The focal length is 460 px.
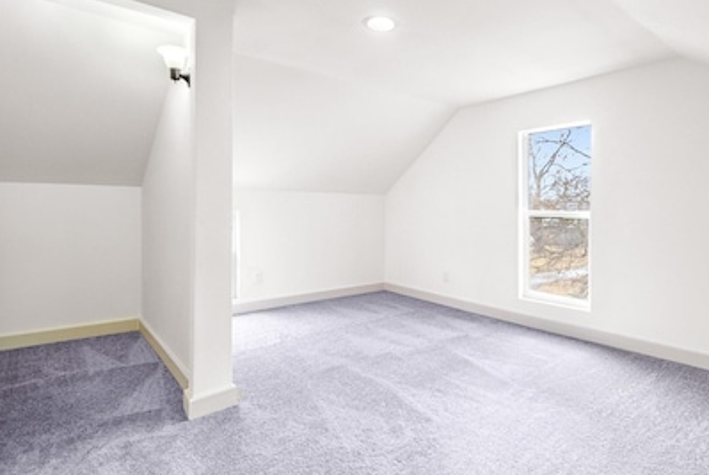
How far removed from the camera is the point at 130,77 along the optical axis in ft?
10.6

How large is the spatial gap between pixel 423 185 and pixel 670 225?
260 cm

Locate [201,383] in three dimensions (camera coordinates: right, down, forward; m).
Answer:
(-0.73, 0.73, 2.54)

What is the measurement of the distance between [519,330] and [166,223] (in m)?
2.81

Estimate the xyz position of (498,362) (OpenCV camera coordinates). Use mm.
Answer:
(1002, 846, 3044)

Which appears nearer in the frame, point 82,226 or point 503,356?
point 503,356

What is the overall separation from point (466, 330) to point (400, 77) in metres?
2.16

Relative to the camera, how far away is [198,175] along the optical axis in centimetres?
247

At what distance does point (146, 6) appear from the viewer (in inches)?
89.5

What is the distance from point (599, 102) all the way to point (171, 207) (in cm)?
310

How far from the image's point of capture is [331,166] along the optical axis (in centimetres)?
473

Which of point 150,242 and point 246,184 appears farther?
point 246,184

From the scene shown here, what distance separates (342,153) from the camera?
4601 mm

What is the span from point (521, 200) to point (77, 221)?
363cm

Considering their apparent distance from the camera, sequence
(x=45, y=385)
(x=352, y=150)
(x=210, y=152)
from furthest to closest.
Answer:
(x=352, y=150) → (x=45, y=385) → (x=210, y=152)

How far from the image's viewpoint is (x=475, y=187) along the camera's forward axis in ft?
14.1

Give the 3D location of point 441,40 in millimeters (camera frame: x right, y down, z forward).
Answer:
(553, -1232, 2725)

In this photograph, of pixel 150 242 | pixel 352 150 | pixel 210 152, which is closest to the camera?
pixel 210 152

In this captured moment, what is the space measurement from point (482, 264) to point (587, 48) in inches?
86.7

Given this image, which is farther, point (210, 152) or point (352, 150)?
point (352, 150)

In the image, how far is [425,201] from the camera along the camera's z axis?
494cm

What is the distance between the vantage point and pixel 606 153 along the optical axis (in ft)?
10.3

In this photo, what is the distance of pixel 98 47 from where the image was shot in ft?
9.88
